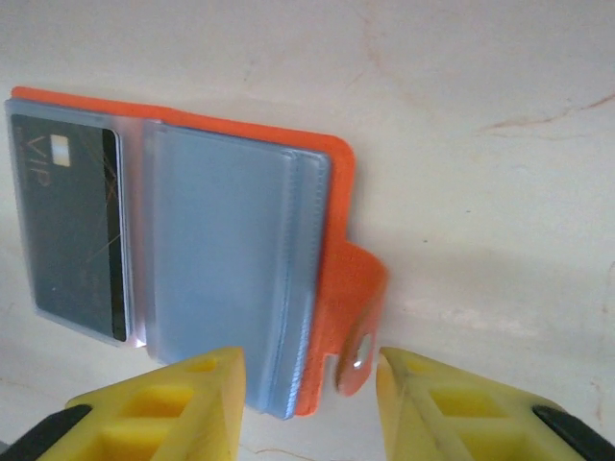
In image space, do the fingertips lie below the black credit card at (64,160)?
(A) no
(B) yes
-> (B) yes
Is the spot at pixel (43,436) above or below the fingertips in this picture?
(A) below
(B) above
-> (A) below
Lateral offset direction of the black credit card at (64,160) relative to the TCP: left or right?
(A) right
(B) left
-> (B) left
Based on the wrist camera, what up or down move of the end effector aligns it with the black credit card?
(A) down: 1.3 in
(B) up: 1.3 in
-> (B) up: 1.3 in
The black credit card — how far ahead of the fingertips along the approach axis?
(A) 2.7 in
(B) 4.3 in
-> (A) 2.7 in
